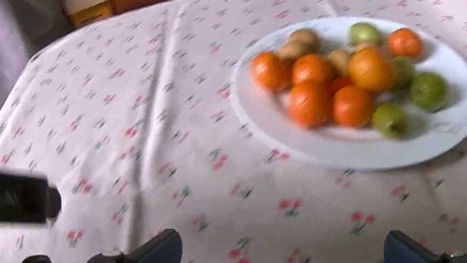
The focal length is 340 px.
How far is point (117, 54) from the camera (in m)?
0.37
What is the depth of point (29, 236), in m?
0.21
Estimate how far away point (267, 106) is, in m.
0.26
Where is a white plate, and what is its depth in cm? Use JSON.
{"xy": [329, 145], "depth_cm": 22.9}
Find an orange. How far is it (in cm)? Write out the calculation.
Location: (355, 106)
Opposite edges: (333, 106), (375, 106)
Size in pixels = 375 - 333 = 42 px
Real size ≈ 2.9 cm
Depth = focal length × real size / size in pixels = 340 × 2.9 / 42 = 23.5 cm
